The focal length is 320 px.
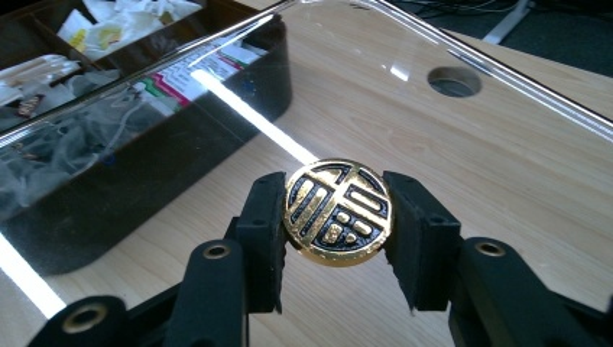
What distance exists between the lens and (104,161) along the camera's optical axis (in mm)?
175

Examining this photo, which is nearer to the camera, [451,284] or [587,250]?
[451,284]

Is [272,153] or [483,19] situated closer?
[272,153]

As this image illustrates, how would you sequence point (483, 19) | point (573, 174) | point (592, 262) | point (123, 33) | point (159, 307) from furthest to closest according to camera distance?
point (483, 19) > point (123, 33) > point (573, 174) > point (592, 262) > point (159, 307)

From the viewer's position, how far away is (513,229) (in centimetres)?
20.2

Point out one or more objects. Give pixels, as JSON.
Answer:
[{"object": "clear lid", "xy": [434, 136]}]

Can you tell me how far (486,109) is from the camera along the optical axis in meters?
0.272

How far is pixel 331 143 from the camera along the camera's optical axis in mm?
257

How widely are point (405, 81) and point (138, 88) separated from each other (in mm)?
233

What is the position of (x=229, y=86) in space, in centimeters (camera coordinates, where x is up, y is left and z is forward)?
(6.3, 5.5, 22.5)

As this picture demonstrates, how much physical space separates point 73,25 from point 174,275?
0.955ft

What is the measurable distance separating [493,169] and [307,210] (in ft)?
0.649

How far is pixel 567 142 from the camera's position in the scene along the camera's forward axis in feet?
0.802

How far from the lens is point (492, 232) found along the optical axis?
0.202 m

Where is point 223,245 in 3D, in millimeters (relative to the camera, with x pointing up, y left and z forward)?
(-16, 18, 70)

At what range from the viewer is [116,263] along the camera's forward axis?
8.02 inches

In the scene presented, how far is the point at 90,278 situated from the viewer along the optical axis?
199 millimetres

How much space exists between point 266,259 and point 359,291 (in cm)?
13.0
